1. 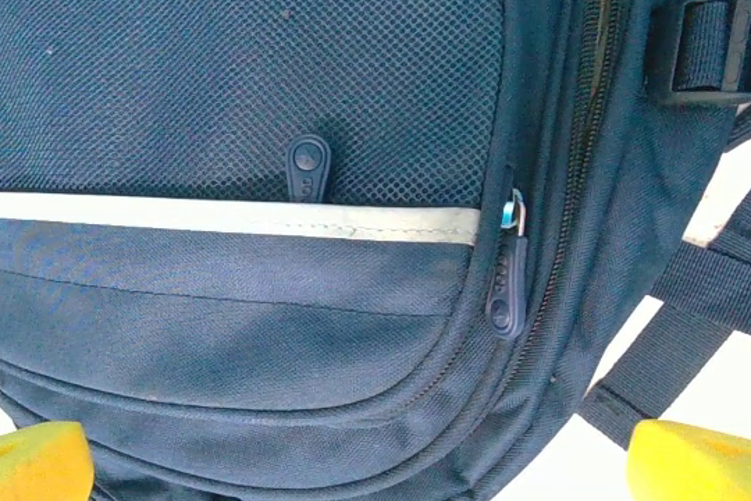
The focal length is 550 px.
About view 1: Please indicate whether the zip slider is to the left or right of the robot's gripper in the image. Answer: right
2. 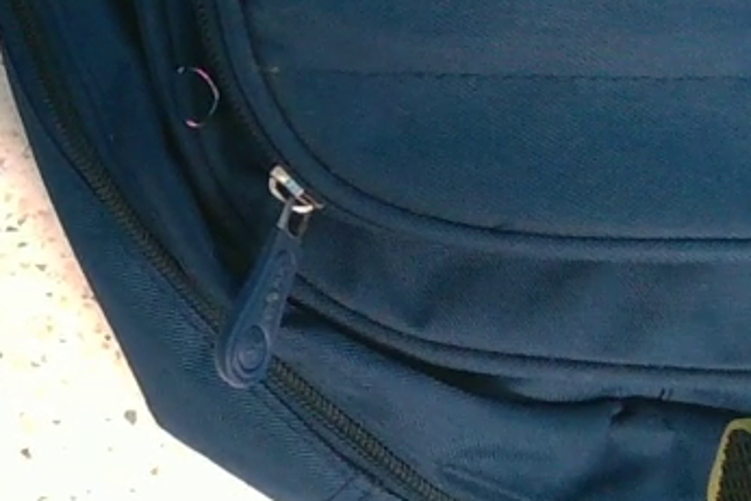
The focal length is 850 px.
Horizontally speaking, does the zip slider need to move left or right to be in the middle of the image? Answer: right
